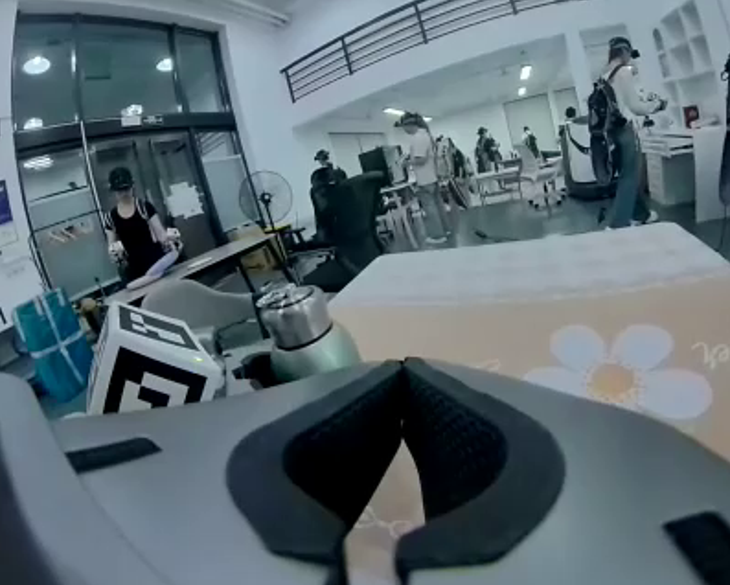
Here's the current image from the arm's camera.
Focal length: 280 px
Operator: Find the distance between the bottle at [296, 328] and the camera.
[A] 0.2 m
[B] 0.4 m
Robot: [A]
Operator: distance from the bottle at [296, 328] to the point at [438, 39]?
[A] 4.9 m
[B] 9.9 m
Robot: [A]
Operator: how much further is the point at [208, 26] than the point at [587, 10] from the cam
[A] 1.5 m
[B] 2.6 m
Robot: [A]
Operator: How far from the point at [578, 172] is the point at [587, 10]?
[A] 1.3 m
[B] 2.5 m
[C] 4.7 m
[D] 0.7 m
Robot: [B]
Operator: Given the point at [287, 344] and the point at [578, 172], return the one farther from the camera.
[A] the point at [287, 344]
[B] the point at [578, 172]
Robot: [B]
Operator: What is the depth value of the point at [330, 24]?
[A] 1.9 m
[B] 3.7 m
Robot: [B]
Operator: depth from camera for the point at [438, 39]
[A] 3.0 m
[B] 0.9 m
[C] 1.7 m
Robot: [A]
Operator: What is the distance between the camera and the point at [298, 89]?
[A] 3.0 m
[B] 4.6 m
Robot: [B]
